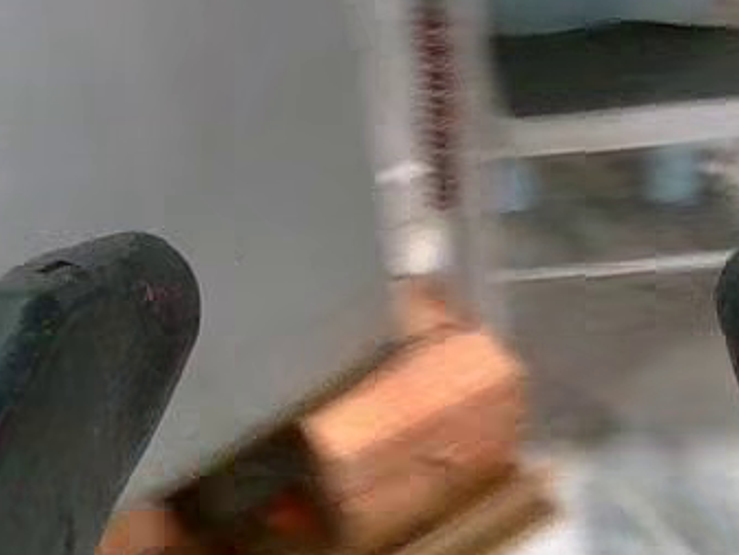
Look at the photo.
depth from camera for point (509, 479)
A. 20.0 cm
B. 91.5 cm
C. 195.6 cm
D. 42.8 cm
B
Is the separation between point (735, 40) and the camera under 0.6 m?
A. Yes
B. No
B
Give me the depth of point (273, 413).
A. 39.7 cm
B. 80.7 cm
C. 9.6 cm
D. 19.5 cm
B
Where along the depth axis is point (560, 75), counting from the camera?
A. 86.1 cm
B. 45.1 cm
A
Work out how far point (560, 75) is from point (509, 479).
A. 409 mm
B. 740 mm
A
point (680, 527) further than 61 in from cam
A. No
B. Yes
A
